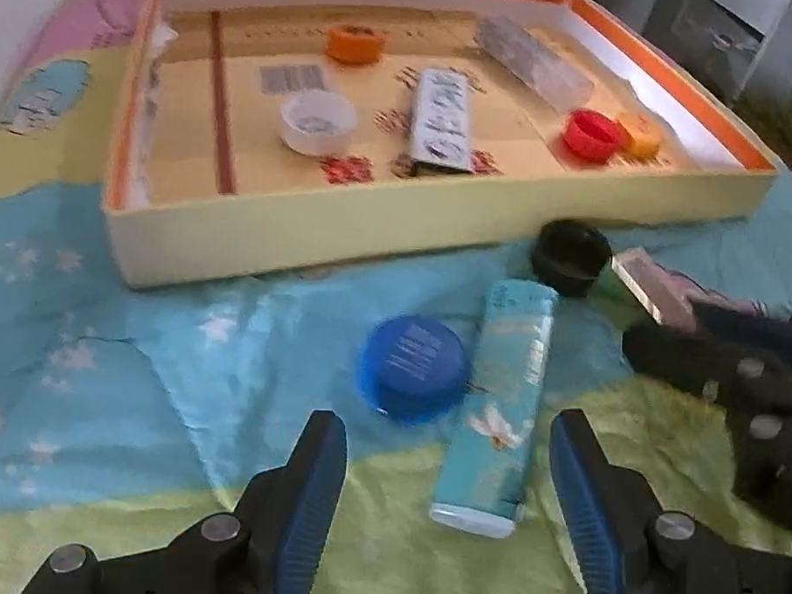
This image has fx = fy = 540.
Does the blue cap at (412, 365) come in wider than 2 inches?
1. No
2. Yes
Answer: 1.
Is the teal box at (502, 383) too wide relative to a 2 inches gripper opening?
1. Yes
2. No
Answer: 2.
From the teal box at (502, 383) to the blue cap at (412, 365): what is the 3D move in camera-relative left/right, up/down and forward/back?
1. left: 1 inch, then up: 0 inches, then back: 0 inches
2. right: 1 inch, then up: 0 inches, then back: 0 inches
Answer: 1.
